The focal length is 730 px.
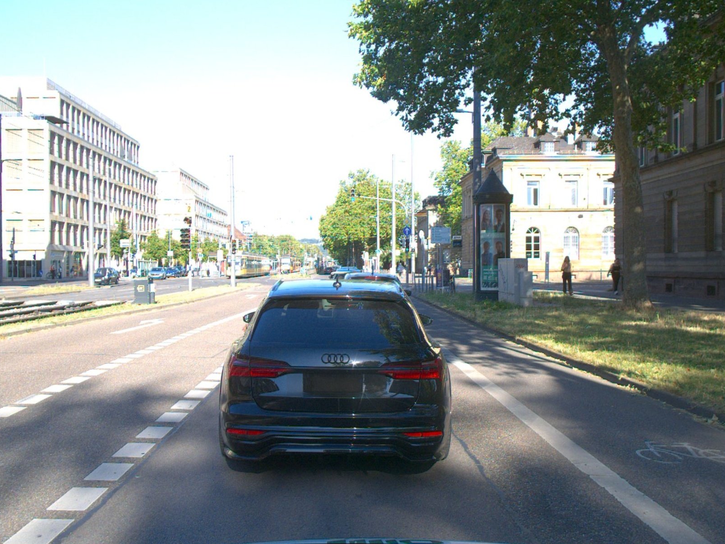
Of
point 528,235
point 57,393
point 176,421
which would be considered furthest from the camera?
point 528,235

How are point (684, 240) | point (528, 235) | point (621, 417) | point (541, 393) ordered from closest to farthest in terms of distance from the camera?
point (621, 417), point (541, 393), point (684, 240), point (528, 235)

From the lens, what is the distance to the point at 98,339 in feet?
50.1

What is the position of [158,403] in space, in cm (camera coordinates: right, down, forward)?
(-235, 144, 837)

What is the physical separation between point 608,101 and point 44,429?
1907 cm

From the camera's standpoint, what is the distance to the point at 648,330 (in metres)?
15.7

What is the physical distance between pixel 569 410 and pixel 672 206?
25.8m

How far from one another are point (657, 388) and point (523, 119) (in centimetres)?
1851

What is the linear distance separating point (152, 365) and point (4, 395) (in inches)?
120

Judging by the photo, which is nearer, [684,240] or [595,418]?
[595,418]

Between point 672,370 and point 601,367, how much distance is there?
1.19 metres

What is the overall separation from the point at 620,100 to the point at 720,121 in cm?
924

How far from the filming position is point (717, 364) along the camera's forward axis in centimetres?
1049

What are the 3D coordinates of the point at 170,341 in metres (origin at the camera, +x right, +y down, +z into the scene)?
(-3.99, 1.37, 15.11)

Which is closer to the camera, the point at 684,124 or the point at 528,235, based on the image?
the point at 684,124

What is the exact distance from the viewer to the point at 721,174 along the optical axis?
26811 mm

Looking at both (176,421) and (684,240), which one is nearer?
(176,421)

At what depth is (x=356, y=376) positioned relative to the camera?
5.22m

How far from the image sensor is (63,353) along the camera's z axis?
12.7 metres

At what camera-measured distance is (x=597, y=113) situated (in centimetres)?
2215

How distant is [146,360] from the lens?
39.1ft

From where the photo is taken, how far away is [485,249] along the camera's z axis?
1197 inches

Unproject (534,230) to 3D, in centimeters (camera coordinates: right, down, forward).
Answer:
(1509, -350, 6456)
